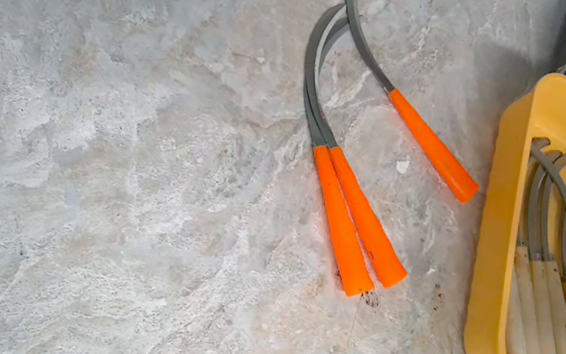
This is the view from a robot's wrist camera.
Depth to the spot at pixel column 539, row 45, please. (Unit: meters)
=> 0.687 meters
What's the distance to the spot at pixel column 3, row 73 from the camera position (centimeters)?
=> 40.5 centimeters
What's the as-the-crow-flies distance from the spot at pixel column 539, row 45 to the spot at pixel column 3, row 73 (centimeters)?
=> 65.9 centimeters
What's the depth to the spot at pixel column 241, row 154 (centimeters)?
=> 47.1 centimeters
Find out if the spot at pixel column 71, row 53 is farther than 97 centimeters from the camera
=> No
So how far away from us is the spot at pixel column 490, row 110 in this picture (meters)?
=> 0.619 meters
